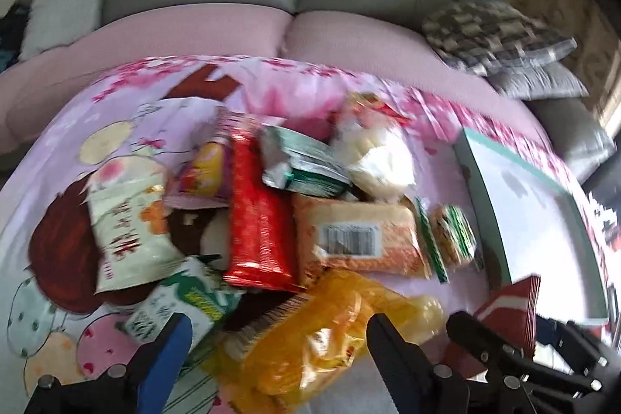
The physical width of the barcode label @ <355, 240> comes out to 2.0 centimetres.
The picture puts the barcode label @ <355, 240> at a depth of 15.9 centimetres.
